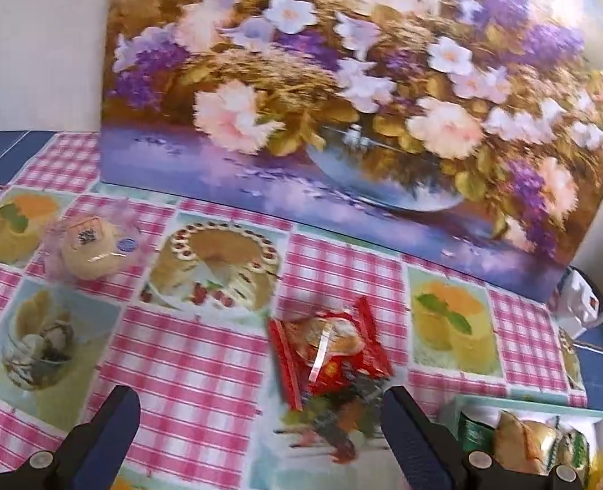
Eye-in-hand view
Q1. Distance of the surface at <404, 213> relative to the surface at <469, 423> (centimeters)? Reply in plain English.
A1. The surface at <469, 423> and the surface at <404, 213> are 21.4 centimetres apart.

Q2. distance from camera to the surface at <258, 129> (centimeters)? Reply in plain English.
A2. Seen from the camera, the surface at <258, 129> lies at a depth of 31.9 centimetres.

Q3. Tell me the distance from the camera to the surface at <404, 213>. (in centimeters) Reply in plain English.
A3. From the viewpoint of this photo, the surface at <404, 213> is 34.9 centimetres away.

